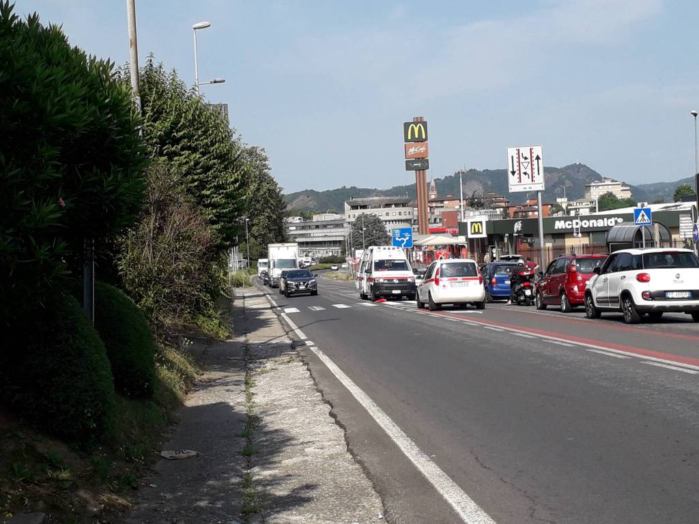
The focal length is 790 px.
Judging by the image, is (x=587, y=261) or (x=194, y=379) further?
(x=587, y=261)

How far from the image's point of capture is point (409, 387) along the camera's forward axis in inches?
447

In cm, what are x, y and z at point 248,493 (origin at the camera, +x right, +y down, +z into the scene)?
(-84, 191, 652)

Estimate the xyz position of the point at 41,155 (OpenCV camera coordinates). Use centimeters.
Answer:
(-222, -77, 570)

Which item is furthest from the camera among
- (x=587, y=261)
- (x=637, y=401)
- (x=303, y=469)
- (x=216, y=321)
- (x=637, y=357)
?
(x=587, y=261)

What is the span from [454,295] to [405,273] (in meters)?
9.94

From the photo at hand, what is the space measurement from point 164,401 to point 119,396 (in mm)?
1374

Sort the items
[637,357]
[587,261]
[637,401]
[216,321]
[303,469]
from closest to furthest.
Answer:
[303,469], [637,401], [637,357], [216,321], [587,261]

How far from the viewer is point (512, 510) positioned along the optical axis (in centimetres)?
564

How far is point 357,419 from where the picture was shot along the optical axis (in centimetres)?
938

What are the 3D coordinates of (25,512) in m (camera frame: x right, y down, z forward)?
(-2.11, 1.64, 5.16)

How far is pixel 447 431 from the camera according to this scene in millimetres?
8352

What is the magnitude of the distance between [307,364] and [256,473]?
7906mm

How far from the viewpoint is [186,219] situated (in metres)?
15.7

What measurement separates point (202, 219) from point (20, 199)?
40.2ft

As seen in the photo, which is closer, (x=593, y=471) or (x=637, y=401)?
(x=593, y=471)

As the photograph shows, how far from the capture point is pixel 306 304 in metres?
37.8

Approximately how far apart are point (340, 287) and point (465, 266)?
3577 cm

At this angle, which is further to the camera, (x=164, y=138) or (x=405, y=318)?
(x=405, y=318)

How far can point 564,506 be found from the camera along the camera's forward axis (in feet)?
18.5

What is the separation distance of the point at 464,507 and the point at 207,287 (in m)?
14.9

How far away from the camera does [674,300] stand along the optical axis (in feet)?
60.6

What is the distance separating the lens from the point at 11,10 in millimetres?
6410
